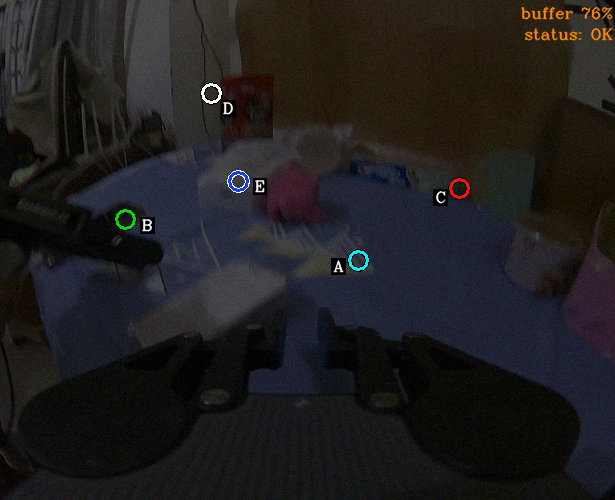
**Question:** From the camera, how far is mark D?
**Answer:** approximately 75.3 cm

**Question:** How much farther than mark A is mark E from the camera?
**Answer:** approximately 6.1 cm

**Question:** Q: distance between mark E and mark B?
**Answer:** approximately 17.0 cm

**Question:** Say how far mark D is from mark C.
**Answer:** approximately 72.9 cm

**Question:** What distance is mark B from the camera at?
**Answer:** approximately 33.4 cm

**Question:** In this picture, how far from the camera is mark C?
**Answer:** approximately 41.1 cm

